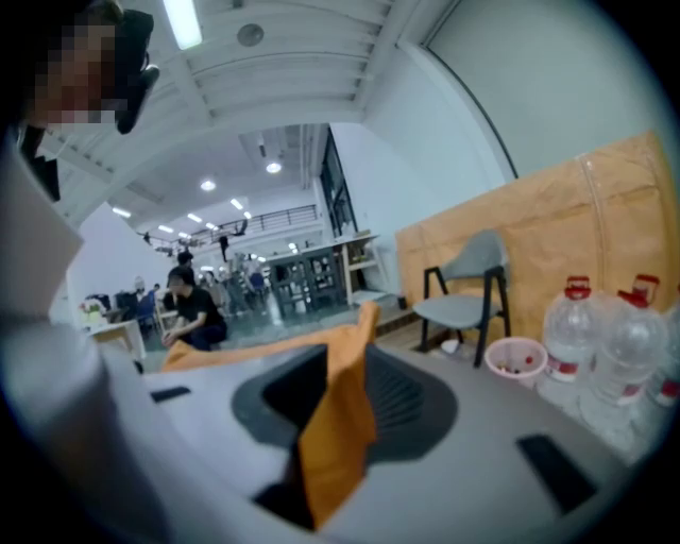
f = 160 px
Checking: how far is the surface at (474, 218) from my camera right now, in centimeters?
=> 81.2 centimeters
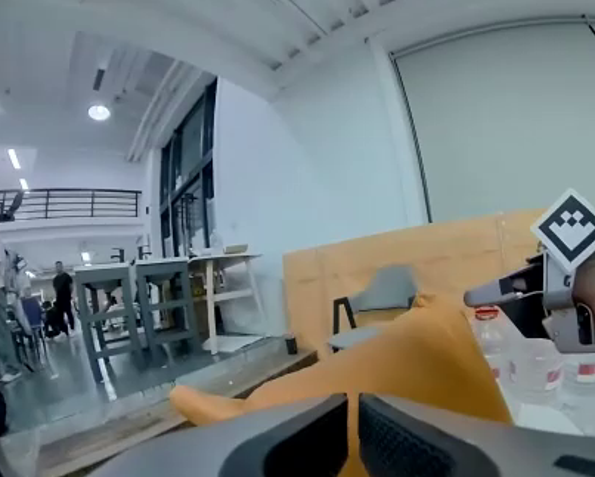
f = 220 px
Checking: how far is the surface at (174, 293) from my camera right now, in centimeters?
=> 200.1 centimeters
